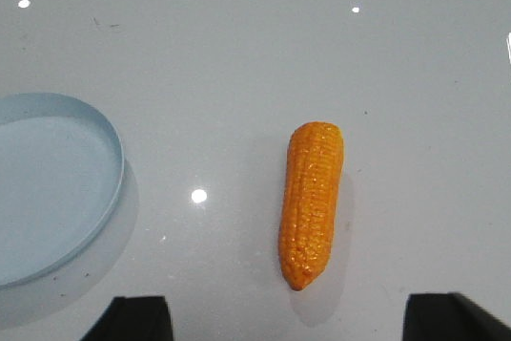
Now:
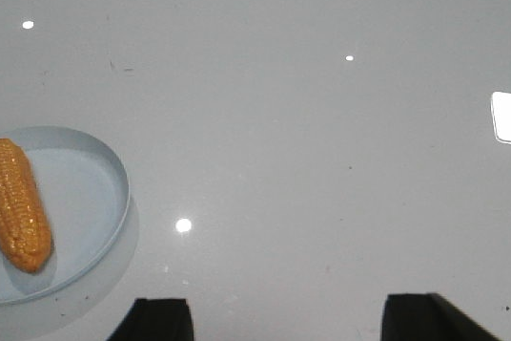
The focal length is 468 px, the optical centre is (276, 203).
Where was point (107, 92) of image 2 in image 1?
[93, 51]
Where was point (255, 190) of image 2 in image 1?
[262, 146]
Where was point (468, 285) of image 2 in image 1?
[507, 232]
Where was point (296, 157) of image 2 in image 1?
[305, 105]
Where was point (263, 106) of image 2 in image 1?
[265, 52]
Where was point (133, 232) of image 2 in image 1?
[132, 201]
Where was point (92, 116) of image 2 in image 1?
[80, 78]
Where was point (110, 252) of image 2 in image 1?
[108, 224]
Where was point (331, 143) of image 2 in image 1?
[342, 87]
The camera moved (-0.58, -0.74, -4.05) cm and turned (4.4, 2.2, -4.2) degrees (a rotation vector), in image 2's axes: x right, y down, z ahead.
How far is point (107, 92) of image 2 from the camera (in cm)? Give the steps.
Match in image 1: (93, 51)
Lens distortion: small
Corrected for the turn = (93, 51) rotated by (-4.4, -2.2, 4.2) degrees = (87, 74)
Parallax in x = 87 - 107 = -20 px
Pixels from centre = 87 - 276 = -189 px
Depth = (focal length · move right - pixels from centre · move ahead) / parallax = (468 · (-0.58) - (-189) · (-4.05)) / (-20) = (-271.44 - 765.45) / (-20) = -1036.89 / (-20) = 51.8 cm
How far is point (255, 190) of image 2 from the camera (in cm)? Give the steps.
Match in image 1: (262, 146)
Lens distortion: small
Corrected for the turn = (262, 146) rotated by (-4.4, -2.2, 4.2) degrees = (247, 181)
Parallax in y = 181 - 190 = -9 px, too small to triangulate
Depth ≈ 45.2 cm
